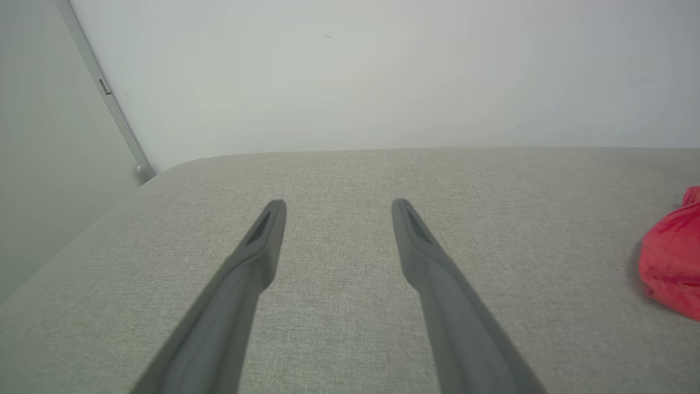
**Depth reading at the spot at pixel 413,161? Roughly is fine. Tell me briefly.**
39 cm, roughly.

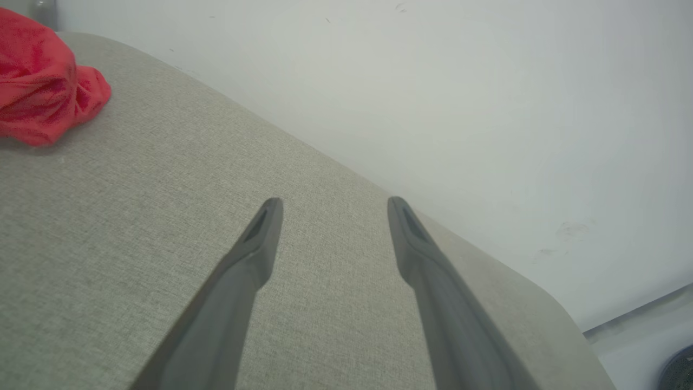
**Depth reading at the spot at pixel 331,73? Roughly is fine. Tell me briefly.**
57 cm, roughly.

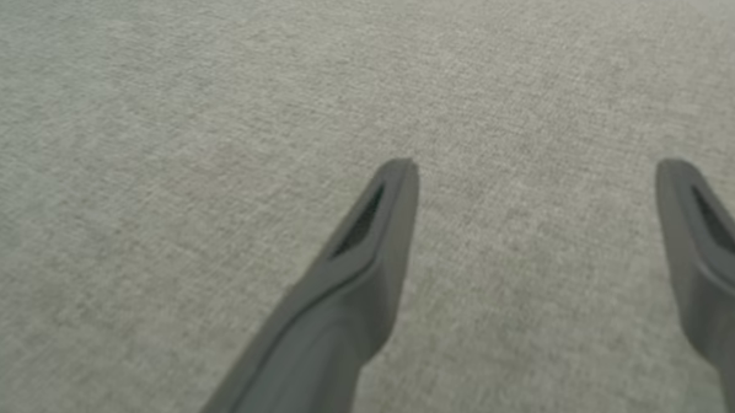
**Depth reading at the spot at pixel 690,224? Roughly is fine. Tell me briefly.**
8 cm, roughly.

